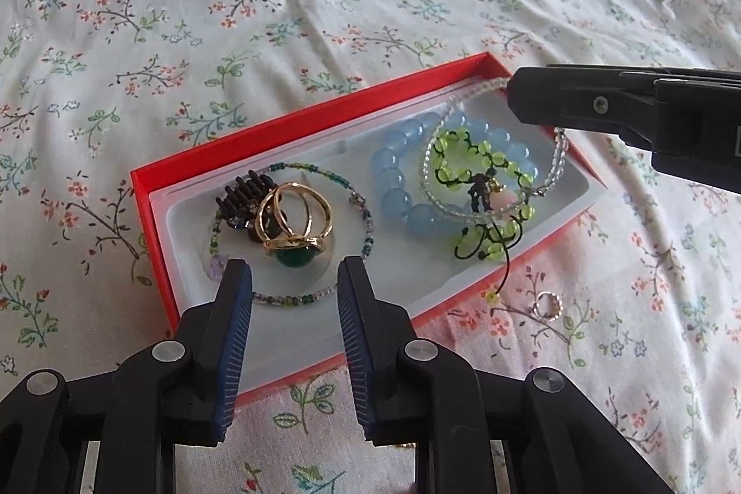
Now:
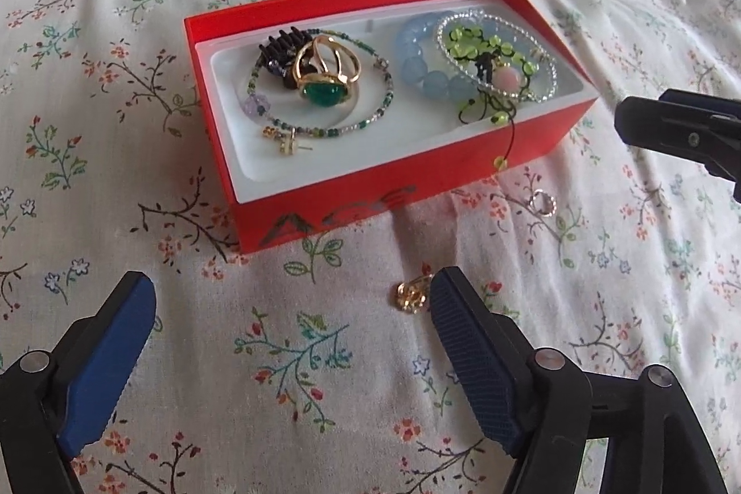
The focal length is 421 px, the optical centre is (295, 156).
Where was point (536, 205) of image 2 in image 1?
[540, 310]
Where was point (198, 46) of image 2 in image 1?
[152, 198]
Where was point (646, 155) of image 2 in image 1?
[655, 215]
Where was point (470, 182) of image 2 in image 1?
[467, 300]
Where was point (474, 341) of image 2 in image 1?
on the gripper
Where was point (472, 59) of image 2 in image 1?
[464, 182]
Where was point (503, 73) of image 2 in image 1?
[500, 197]
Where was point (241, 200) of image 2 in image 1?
hidden
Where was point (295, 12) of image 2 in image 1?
[255, 144]
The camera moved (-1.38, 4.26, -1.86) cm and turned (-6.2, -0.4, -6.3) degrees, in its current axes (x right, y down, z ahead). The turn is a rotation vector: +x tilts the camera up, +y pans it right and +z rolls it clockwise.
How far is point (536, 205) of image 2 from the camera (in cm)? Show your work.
Same point in image 1: (540, 310)
Lens distortion: too large to triangulate
Depth ≈ 19.3 cm
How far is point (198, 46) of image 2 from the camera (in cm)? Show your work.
Same point in image 1: (152, 198)
Lens distortion: small
Corrected for the turn = (152, 198) rotated by (6.2, 0.4, 6.3) degrees = (154, 137)
Parallax in y = 137 - 46 = 91 px
Pixels from centre = 137 - 156 = -19 px
Depth = (focal length · move down - pixels from centre · move ahead) / parallax = (421 · 4.26 - (-19) · (-1.86)) / 91 = (1793.46 - 35.34) / 91 = 1758.12 / 91 = 19.3 cm
